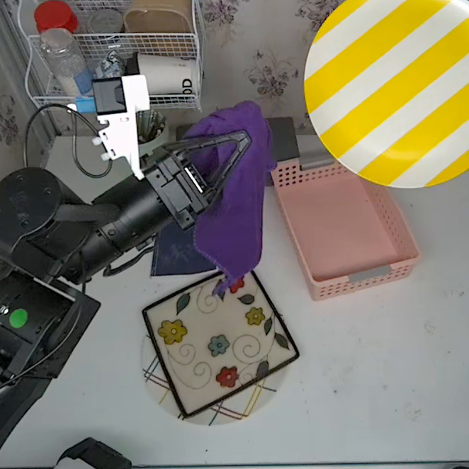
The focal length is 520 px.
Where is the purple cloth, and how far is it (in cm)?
(241, 205), 50.7 cm
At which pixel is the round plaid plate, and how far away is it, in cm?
(248, 400), 83.3 cm
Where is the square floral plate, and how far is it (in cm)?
(210, 347), 87.8 cm
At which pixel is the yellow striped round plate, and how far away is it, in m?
(400, 79), 0.638 m
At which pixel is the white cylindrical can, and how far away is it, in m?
(176, 76), 0.948 m
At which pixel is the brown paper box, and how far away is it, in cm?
(156, 8), 89.5 cm
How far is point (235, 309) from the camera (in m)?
0.93
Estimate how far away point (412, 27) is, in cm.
63.8
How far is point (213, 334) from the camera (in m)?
0.90
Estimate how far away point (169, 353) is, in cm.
87.0
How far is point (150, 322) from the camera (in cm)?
90.4
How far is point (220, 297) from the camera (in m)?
0.94
